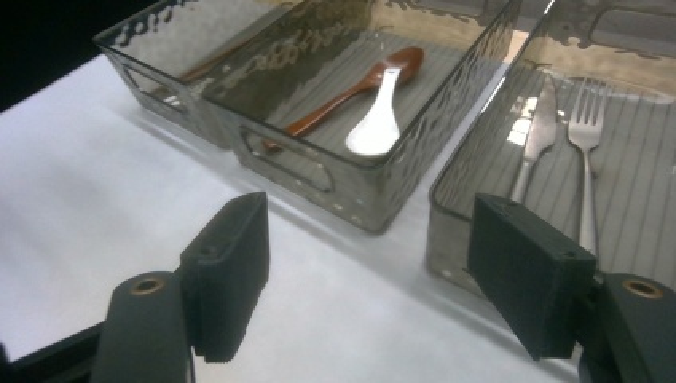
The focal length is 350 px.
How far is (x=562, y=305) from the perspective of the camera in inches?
2.68

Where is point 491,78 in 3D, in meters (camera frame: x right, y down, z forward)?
(0.151, -0.110, 0.337)

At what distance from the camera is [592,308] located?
6.5 centimetres

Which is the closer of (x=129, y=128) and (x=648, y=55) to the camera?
(x=648, y=55)

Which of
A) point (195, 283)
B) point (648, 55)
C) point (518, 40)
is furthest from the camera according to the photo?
point (518, 40)

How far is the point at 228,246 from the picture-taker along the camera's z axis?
0.070m

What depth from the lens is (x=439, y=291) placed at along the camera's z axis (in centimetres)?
22.2

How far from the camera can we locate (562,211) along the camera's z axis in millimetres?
244

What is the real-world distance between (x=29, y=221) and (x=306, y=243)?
256 millimetres

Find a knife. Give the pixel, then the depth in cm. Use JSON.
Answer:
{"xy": [538, 136], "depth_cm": 28.4}

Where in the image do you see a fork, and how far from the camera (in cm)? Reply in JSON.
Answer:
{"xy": [587, 136], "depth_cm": 27.9}

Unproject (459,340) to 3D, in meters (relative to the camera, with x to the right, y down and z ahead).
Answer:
(0.072, 0.088, 0.203)

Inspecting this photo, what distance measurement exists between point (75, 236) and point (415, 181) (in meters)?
0.283

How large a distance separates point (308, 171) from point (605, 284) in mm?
245

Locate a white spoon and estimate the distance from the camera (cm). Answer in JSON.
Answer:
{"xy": [375, 126], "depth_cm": 29.5}

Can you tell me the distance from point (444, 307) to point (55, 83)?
52.5 cm

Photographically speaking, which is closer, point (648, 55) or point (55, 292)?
point (55, 292)

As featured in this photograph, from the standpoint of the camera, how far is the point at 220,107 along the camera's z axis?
0.243m

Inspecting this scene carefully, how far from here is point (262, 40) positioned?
0.295 m

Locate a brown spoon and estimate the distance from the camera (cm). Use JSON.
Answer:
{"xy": [359, 85], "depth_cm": 33.3}

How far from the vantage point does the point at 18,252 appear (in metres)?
0.286
